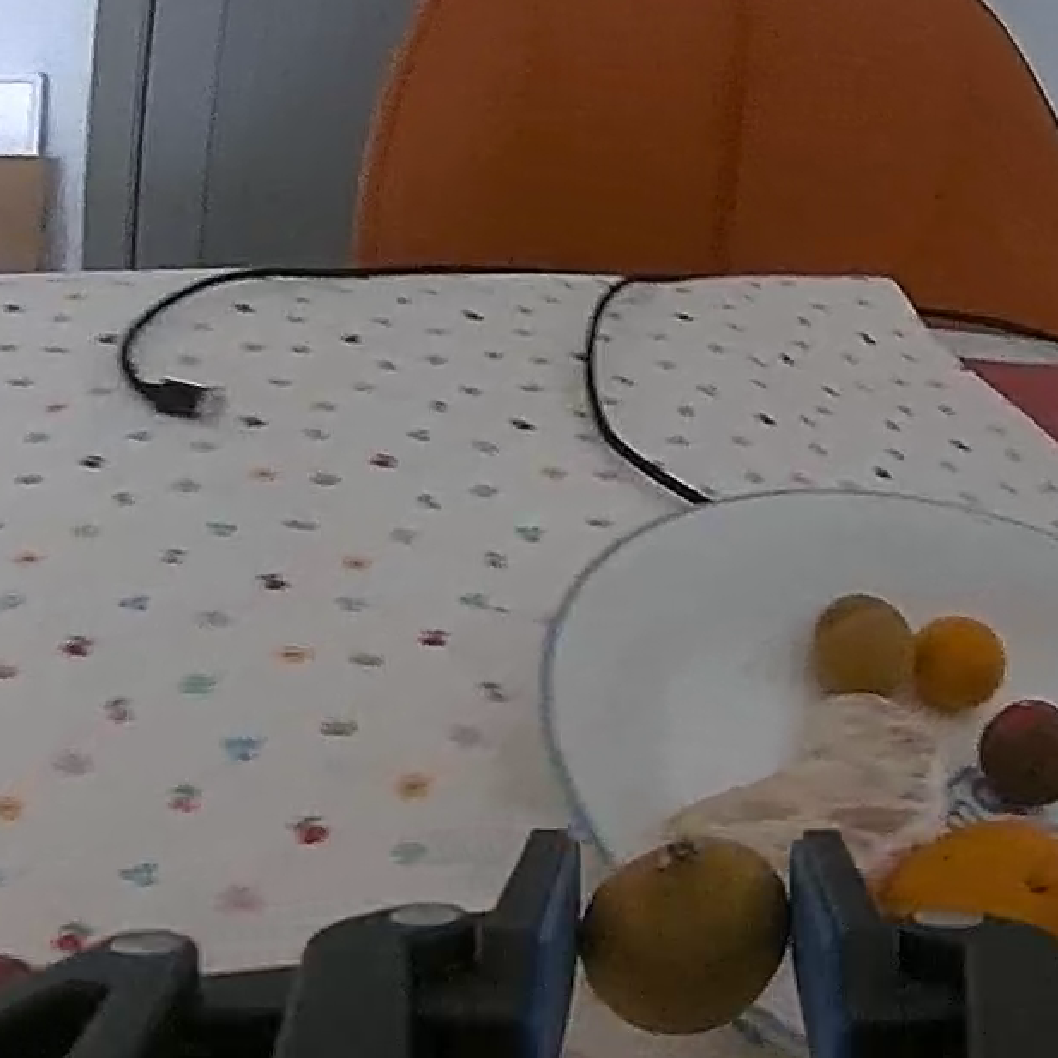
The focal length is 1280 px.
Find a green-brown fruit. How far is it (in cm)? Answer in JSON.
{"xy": [861, 642], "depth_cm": 31.2}
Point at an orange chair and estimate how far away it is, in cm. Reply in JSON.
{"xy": [733, 102], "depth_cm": 74.6}
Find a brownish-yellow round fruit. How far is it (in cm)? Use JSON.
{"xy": [685, 933], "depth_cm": 13.2}
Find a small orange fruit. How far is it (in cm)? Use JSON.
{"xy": [955, 662], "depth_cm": 31.8}
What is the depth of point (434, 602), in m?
0.33
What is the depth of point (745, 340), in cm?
50.7
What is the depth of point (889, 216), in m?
0.78
